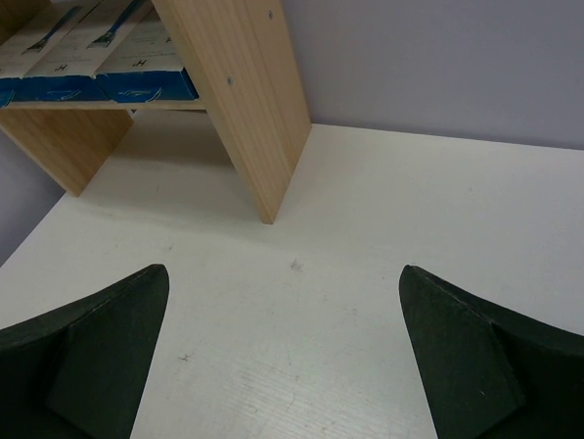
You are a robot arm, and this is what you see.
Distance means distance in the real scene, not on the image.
Q: distance between point (157, 380) and point (269, 312)?
Answer:
6.0 inches
What is the Euclidean distance between point (515, 408) and point (561, 414)?
Answer:
0.5 inches
distance camera point (515, 408)
Answer:
2.9 inches
what depth is point (70, 297) at
Answer:
21.4 inches
Determine whether point (190, 63) or point (157, 380) is closer to the camera.
Answer:
point (190, 63)
Pick the nearer of point (133, 403) and point (269, 312).
Answer:
point (133, 403)
